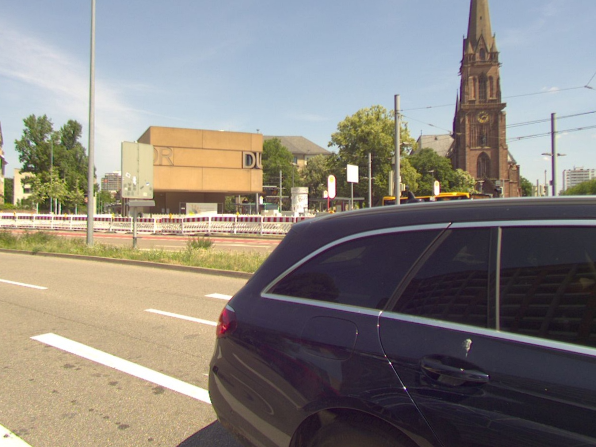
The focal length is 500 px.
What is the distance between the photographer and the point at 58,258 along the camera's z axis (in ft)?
46.2

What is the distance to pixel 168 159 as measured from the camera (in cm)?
3713

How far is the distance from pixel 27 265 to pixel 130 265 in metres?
3.00

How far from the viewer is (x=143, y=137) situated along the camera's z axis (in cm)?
3922

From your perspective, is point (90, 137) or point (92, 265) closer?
point (92, 265)

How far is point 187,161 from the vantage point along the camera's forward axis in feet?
124

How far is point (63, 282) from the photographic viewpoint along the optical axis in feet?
31.5

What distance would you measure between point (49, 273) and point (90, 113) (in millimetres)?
6599

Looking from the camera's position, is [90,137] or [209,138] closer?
[90,137]

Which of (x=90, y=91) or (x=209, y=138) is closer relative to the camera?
(x=90, y=91)

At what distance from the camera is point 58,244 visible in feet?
58.4

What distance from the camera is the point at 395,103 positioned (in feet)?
83.3

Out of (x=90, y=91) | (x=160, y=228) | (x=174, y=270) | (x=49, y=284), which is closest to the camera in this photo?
(x=49, y=284)

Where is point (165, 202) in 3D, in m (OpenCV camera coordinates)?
(-11.12, -1.71, 40.57)

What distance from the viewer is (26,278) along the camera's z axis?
1016cm

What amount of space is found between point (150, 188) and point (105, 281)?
5798mm

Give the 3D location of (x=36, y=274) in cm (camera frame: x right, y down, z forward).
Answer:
(-593, 110, 1090)

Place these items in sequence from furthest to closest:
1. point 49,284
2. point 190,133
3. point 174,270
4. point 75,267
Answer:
point 190,133 > point 75,267 > point 174,270 > point 49,284

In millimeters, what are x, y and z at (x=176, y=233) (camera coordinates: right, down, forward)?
(-7618, 608, 30229)

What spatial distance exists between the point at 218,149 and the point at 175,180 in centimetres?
422

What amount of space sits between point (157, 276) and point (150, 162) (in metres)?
5.47

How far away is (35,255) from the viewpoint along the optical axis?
14.9 m

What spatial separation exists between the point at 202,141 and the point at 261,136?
4913mm
